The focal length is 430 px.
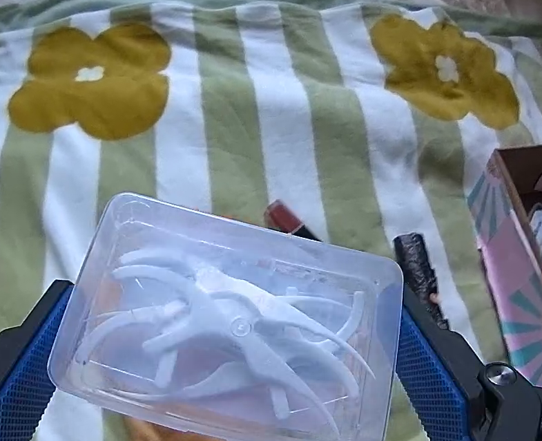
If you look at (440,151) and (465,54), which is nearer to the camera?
(440,151)

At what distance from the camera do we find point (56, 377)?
0.088m

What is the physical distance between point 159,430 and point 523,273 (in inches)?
16.14

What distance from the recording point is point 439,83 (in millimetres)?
614

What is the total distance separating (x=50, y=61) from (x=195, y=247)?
0.622 meters

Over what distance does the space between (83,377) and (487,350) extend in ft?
1.519

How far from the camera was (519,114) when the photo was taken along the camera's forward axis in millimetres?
581

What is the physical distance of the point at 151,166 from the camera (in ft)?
1.635

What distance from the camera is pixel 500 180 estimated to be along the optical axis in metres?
0.452

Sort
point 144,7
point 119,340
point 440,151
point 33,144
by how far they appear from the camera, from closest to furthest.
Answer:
point 119,340
point 33,144
point 440,151
point 144,7

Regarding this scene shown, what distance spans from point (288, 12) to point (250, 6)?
0.063m

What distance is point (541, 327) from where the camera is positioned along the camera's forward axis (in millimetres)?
377

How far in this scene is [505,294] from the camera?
452mm

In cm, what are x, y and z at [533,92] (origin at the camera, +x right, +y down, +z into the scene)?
(45.3, -20.4, 60.5)

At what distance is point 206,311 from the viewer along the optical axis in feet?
0.331

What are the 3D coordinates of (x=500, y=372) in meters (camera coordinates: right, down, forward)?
(0.048, 0.032, 0.077)

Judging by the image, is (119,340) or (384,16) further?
(384,16)

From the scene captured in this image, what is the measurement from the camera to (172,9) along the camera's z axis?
0.613m

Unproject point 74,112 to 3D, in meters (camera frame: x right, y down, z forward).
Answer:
(-0.260, -0.142, 0.513)

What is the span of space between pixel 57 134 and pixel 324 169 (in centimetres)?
34.5

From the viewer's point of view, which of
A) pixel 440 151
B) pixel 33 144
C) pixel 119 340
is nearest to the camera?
pixel 119 340

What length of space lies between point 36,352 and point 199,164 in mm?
440

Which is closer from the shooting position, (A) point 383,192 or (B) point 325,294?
(B) point 325,294
